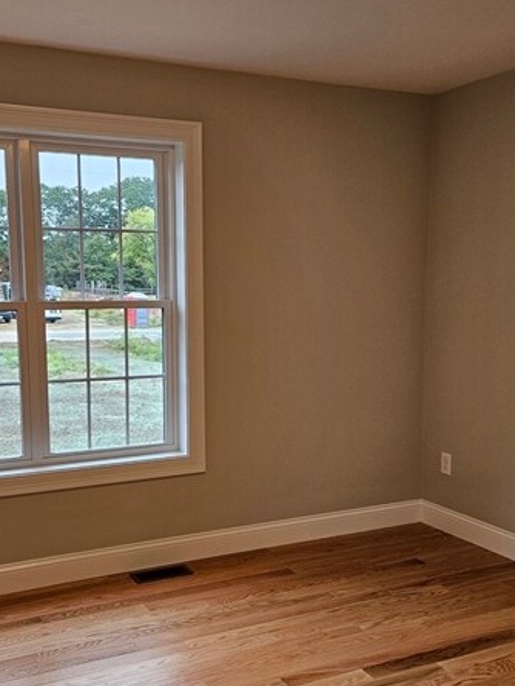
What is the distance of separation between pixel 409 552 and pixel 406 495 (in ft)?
1.82

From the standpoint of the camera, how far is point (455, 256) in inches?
167

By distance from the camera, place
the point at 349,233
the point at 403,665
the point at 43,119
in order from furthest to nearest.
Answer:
1. the point at 349,233
2. the point at 43,119
3. the point at 403,665

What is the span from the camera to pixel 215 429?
12.7 ft

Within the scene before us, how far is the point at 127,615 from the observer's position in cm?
319

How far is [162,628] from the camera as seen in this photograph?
3072 millimetres

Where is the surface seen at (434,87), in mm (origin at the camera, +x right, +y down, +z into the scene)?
(962, -1386, 4171)

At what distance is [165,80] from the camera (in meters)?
3.66

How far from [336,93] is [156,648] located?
2.94m

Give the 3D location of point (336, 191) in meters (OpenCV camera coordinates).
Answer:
(0.43, -0.82, 4.13)

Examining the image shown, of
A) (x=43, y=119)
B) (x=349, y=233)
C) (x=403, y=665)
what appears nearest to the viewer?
(x=403, y=665)

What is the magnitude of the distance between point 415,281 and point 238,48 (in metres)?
1.72

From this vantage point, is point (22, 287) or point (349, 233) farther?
point (349, 233)

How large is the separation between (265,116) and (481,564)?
2581mm

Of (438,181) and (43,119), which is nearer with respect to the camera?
(43,119)

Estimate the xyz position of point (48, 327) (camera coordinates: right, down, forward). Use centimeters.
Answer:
(-101, -7, 358)

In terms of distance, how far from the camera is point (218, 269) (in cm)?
384

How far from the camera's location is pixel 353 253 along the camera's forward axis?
421 centimetres

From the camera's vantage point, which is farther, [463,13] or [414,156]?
[414,156]

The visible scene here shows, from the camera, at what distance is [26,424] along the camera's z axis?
3.53 metres

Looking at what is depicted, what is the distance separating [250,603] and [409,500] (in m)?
1.55

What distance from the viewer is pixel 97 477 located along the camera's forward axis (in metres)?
3.60

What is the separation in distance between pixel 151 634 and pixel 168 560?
0.78 meters
